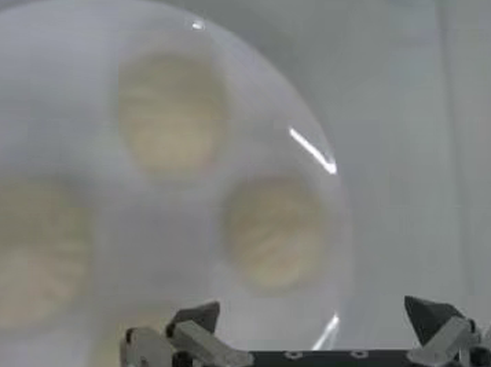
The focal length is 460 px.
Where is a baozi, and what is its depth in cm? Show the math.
Location: (275, 228)
Endpoints: (270, 179), (280, 290)
Apparent size = sqrt((280 - 270)^2 + (290 - 179)^2) = 111 px
Actual size ≈ 8.4 cm
Distance from the camera = focal length * actual size / apparent size = 460 * 8.4 / 111 = 34.8 cm
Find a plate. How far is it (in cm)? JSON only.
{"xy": [18, 95], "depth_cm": 26.0}
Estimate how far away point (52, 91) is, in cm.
27.0
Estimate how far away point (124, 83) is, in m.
0.293
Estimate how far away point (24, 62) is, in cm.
26.3
